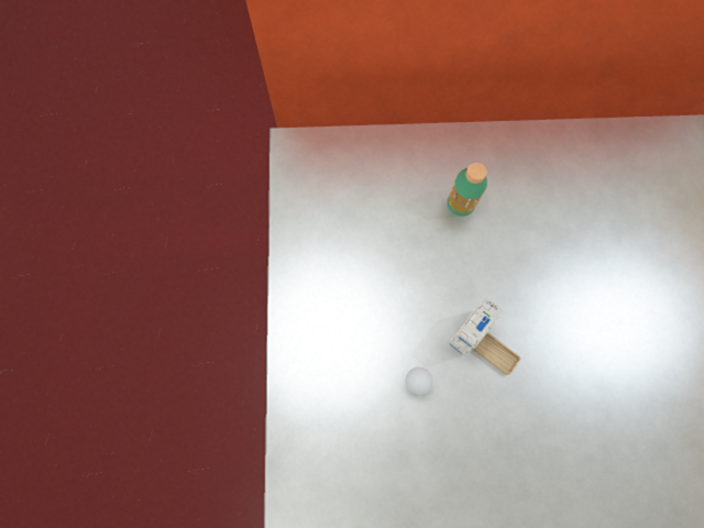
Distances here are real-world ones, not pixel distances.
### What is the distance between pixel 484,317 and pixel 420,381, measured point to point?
About 137 mm.

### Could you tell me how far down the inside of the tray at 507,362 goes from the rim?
About 8 mm.

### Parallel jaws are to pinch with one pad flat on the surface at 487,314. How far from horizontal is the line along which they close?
About 90 deg.

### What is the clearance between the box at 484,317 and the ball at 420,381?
About 60 mm.

